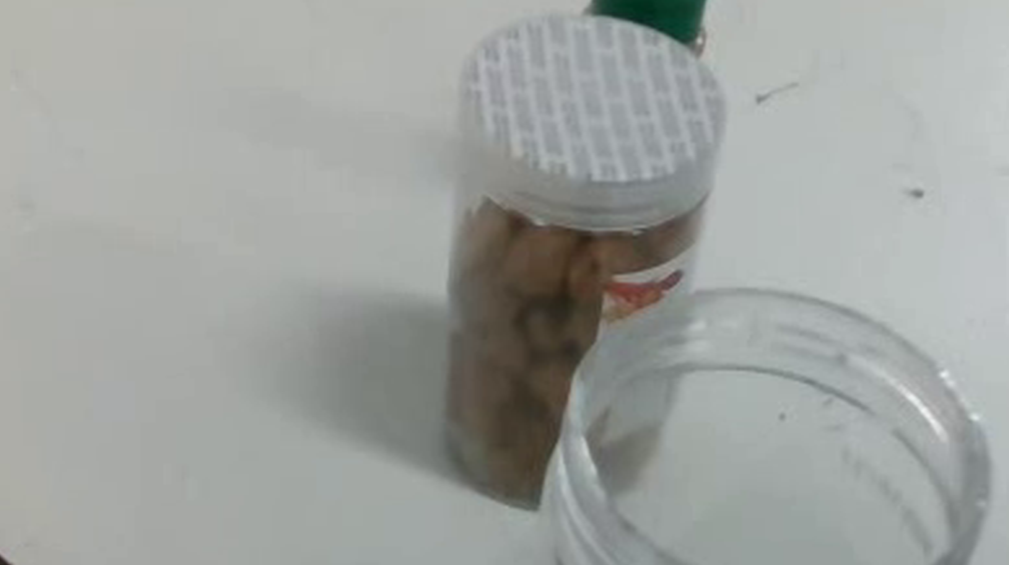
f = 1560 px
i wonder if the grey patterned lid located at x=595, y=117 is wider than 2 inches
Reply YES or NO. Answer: YES
